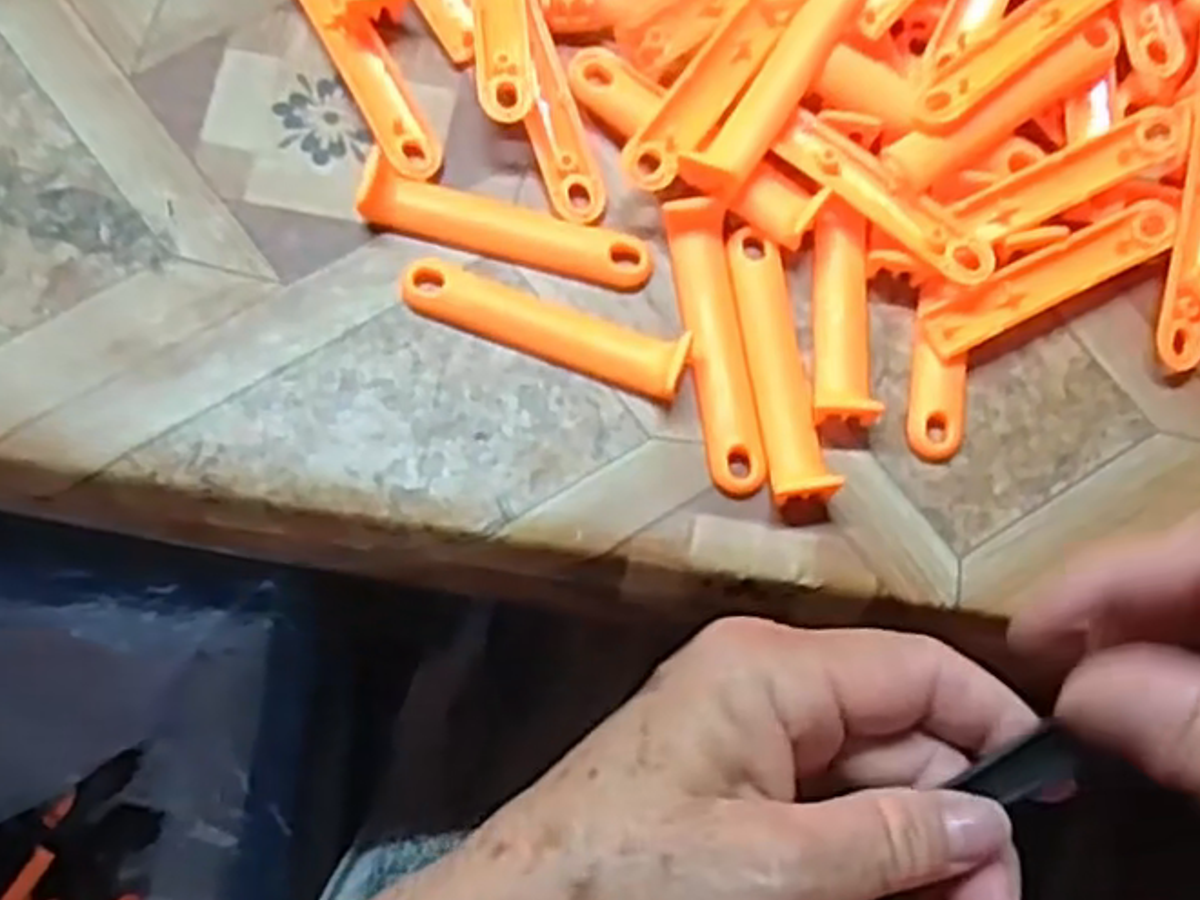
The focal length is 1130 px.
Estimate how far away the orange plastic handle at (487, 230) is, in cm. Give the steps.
Opposite edges: (360, 184), (649, 280)
True size ≈ 7.9 cm
Size in the image = √((649 − 360)² + (280 − 184)²) = 305 px
Depth = focal length × true size / size in the image = 1130 × 7.9 / 305 = 29.3 cm
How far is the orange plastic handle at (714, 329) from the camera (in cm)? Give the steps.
Opposite edges: (691, 197), (744, 498)
True size ≈ 7.9 cm
Size in the image = √((744 − 691)² + (498 − 197)²) = 306 px
Depth = focal length × true size / size in the image = 1130 × 7.9 / 306 = 29.2 cm
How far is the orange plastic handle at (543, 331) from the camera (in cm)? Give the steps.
Opposite edges: (400, 283), (682, 375)
True size ≈ 7.6 cm
Size in the image = √((682 − 400)² + (375 − 283)²) = 297 px
Depth = focal length × true size / size in the image = 1130 × 7.6 / 297 = 28.9 cm
